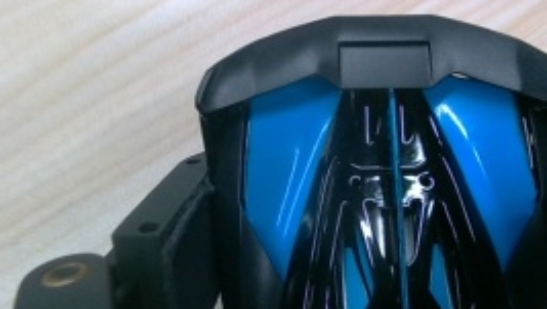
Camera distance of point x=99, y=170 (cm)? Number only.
13.4
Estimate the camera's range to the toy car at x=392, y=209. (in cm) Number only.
7.4
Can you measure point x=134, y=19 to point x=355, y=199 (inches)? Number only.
4.4
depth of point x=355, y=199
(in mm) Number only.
75
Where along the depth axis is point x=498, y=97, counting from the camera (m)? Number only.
0.071
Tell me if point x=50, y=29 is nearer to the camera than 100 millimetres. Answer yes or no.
no
